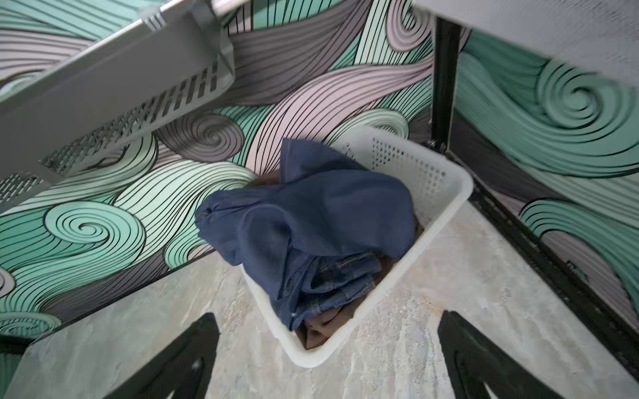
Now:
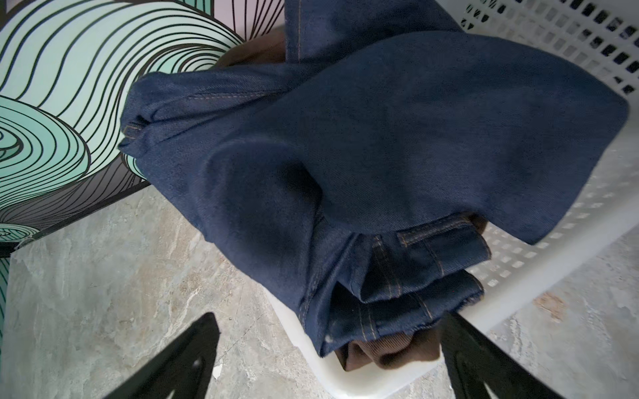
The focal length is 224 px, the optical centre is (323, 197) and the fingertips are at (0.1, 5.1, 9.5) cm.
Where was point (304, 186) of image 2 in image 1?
[281, 233]
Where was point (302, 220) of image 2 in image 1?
[280, 248]
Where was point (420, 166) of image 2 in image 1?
[337, 224]
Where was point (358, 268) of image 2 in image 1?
[309, 273]
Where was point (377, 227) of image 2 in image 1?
[321, 253]
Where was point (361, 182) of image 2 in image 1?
[312, 230]
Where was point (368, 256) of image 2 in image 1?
[315, 268]
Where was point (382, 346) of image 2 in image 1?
[323, 317]
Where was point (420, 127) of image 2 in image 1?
[338, 206]
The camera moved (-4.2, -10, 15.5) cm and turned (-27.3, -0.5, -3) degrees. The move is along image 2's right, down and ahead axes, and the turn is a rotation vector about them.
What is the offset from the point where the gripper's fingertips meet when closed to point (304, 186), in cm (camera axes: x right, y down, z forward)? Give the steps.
Match in image 1: (281, 233)
Lens distortion: small, but non-square pixels can throw off triangulation
Depth ≈ 15.1 cm
Right of the camera = (x - centre x) × depth / focal length = (304 - 323) × 15.1 / 224 = -1.3 cm
Down from the camera = (y - centre y) × depth / focal length = (186 - 197) × 15.1 / 224 = -0.7 cm
Offset = (right, down, depth) - fingertips = (-1.3, -0.7, 15.1) - (0.1, 5.1, 9.5) = (-1.4, -5.8, 5.6) cm
Between the fingers? no
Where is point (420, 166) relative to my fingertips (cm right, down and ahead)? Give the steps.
Match in image 1: (337, 224)
Lens distortion: small
Without the rotation = (337, 224) rotated by (27.3, 0.5, 3) degrees = (341, 114)
Shift in x = 341 - 420 = -79 px
Pixels from centre = 341 - 323 = 18 px
Depth = (focal length × move right - pixels from centre × move ahead) / shift = (224 × (-4.2) - 18 × 15.5) / (-79) = (-940.8 - 279) / (-79) = -1219.8 / (-79) = 15.4 cm
Right of the camera = (x - centre x) × depth / focal length = (420 - 323) × 15.4 / 224 = 6.7 cm
Down from the camera = (y - centre y) × depth / focal length = (166 - 197) × 15.4 / 224 = -2.1 cm
Offset = (right, down, depth) - fingertips = (6.7, -2.1, 15.4) - (0.1, 5.1, 9.5) = (6.6, -7.2, 5.9) cm
Between the fingers? no
